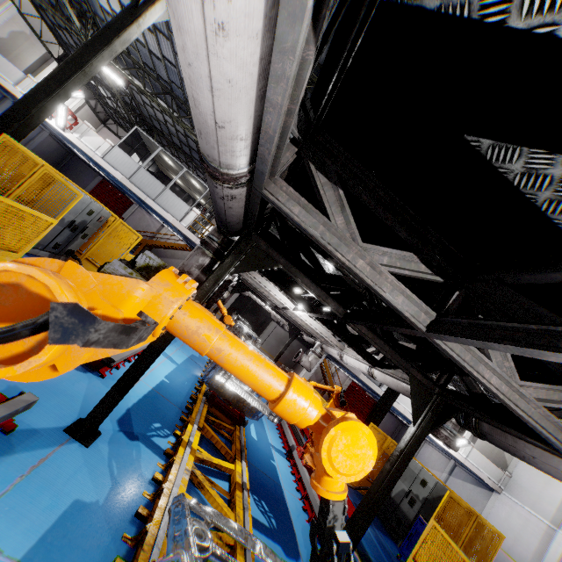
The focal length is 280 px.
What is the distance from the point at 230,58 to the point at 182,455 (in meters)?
4.97

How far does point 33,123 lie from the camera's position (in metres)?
7.16

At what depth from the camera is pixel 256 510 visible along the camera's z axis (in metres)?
4.87

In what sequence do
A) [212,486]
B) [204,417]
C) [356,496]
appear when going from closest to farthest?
[212,486] < [204,417] < [356,496]

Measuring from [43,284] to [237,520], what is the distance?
4.54 meters

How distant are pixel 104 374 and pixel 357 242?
5.09 m

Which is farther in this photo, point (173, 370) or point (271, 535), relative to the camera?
point (173, 370)

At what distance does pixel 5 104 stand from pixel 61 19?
411 inches

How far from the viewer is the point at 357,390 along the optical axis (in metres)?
31.6

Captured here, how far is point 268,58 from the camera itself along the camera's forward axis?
1.24 m

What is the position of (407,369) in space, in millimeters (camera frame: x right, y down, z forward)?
(2103, 1462, 4656)

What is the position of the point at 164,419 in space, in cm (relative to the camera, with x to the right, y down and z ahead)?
(-220, 262, 532)

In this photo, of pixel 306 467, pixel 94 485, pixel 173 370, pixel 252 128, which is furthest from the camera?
pixel 173 370

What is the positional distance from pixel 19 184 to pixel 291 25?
747cm

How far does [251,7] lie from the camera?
972 mm

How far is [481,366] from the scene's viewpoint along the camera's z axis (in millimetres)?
2637

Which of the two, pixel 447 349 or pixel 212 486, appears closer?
pixel 447 349

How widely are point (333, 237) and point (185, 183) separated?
21671 millimetres

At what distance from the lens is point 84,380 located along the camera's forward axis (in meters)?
4.62

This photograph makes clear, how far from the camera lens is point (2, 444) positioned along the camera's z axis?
2.80 m

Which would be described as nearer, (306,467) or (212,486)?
(212,486)

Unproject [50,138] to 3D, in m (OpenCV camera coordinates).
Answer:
(-20.85, -12.91, 25.42)

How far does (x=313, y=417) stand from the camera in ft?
3.89
